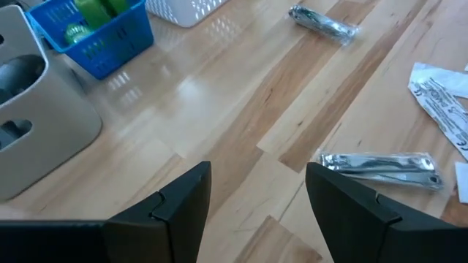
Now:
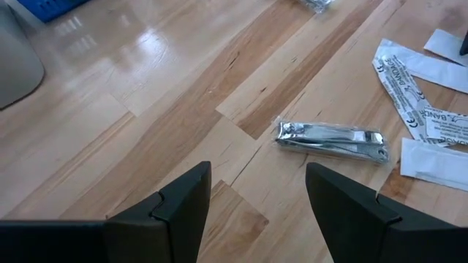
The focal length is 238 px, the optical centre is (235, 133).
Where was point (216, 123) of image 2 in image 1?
[258, 160]
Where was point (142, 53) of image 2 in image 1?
[183, 99]
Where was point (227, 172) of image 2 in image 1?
[274, 207]
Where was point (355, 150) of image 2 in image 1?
[405, 178]
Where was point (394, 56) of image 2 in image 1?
[431, 79]
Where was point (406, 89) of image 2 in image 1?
[450, 111]
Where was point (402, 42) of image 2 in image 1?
[437, 63]
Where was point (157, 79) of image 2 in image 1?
[199, 121]
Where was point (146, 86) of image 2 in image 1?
[189, 128]
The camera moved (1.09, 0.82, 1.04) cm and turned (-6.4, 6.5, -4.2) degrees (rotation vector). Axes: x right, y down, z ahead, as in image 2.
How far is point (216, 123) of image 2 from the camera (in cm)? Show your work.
Same point in image 1: (258, 160)
Lens distortion: small
Corrected for the turn = (258, 160) rotated by (6.4, -6.5, 4.2) degrees = (230, 134)
Disparity in x = 230 - 216 = 14 px
Pixels from centre = 230 - 235 = -5 px
Depth = (focal length * move right - pixels from centre * move ahead) / disparity = (238 * 1.09 - (-5) * 1.04) / 14 = (259.42 - (-5.2)) / 14 = 264.62 / 14 = 18.9 cm
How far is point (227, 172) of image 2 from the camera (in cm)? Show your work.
Same point in image 1: (274, 207)
Lens distortion: small
Corrected for the turn = (274, 207) rotated by (6.4, -6.5, 4.2) degrees = (242, 180)
Disparity in x = 242 - 227 = 15 px
Pixels from centre = 242 - 235 = 7 px
Depth = (focal length * move right - pixels from centre * move ahead) / disparity = (238 * 1.09 - 7 * 1.04) / 15 = (259.42 - 7.28) / 15 = 252.14 / 15 = 16.8 cm
